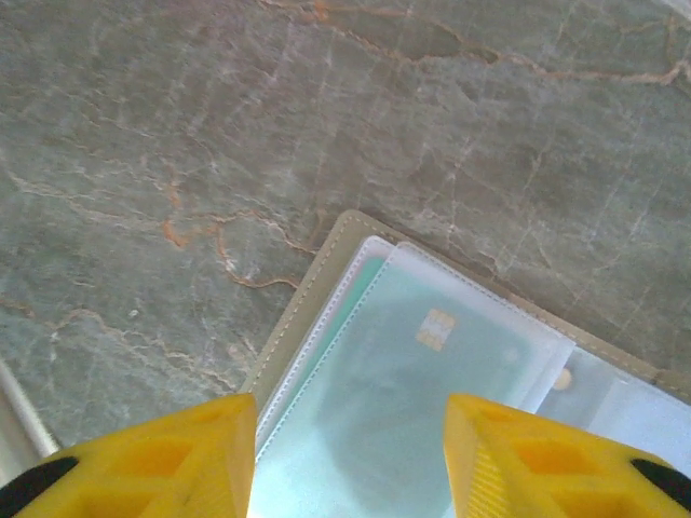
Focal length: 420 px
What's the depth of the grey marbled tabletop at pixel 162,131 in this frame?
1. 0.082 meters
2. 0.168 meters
2
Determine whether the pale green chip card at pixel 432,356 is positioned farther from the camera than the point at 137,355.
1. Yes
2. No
2
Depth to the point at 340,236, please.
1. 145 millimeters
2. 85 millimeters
1
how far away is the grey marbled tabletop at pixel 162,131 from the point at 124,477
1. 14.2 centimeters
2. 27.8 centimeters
1
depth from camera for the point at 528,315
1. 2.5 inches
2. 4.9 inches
2
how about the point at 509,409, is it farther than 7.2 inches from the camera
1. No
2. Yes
1
